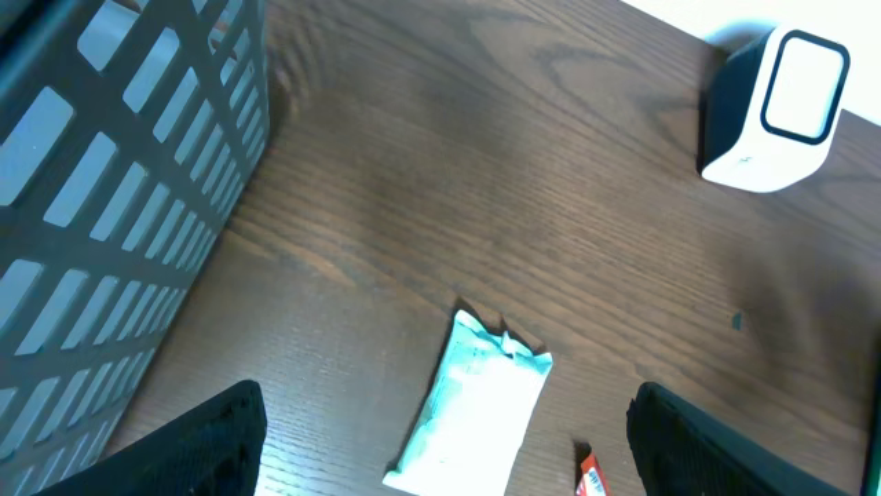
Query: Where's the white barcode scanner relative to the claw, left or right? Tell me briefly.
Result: Easy: right.
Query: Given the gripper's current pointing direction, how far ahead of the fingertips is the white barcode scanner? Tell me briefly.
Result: 12.6 inches from the fingertips.
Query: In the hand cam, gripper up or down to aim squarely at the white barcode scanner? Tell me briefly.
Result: Should be up.
